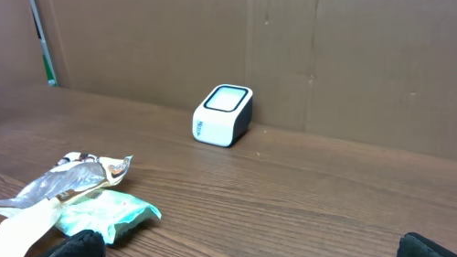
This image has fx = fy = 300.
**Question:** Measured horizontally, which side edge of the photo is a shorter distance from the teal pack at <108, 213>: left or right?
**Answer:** left

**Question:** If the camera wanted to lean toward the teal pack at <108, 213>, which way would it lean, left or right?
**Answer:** left

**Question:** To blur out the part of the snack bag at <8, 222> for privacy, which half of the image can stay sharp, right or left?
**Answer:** right

